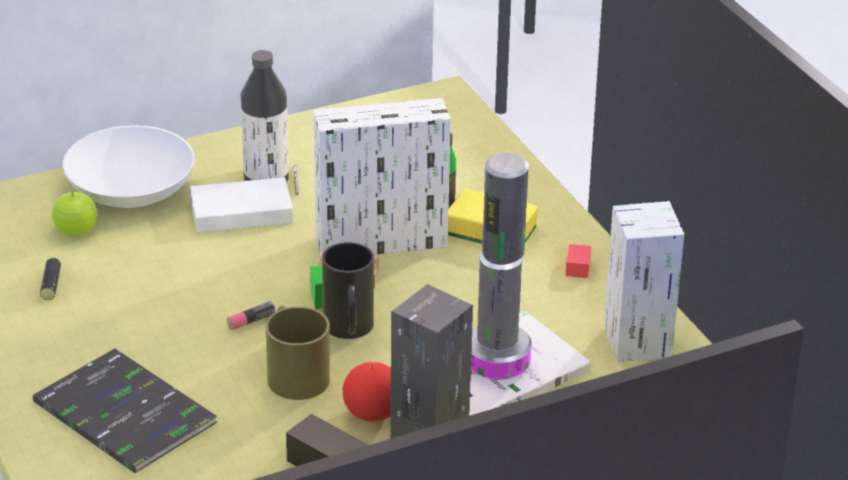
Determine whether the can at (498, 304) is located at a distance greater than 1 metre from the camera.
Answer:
Yes
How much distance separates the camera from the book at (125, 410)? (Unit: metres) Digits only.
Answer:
2.74
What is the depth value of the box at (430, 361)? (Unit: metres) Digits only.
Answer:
2.59
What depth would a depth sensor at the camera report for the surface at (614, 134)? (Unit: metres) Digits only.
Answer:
3.57
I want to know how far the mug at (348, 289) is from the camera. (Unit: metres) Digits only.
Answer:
2.82
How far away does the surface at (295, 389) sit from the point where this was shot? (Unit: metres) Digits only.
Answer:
2.77
